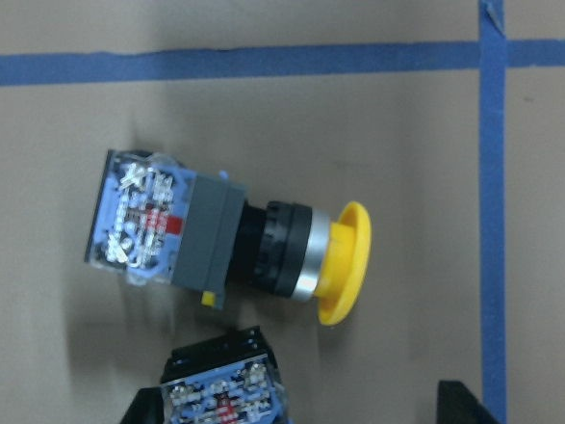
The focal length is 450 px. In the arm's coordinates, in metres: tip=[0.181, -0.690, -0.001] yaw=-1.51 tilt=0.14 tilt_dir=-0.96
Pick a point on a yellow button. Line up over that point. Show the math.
Yellow button: at (231, 237)
Where the gripper would land: (295, 388)
Gap right in the image ≈ -0.023 m
Gap up in the image ≈ 0.059 m
Image right, in the arm's axes = (cos(yaw), sin(yaw)) = (cos(-1.51), sin(-1.51)) = (0.061, -0.998)
Image up, in the arm's axes = (-sin(yaw), cos(yaw)) = (0.998, 0.061)
Move = gap right · image right + gap up · image up = -0.023 · (0.061, -0.998) + 0.059 · (0.998, 0.061) = (0.057, 0.027) m
New position = tip + move = (0.181, -0.690) + (0.057, 0.027) = (0.238, -0.663) m
Distance to move = √(0.057² + 0.027²) = 0.063 m
Lined up already (within 0.02 m)? 0.063 ≥ 0.02, so no
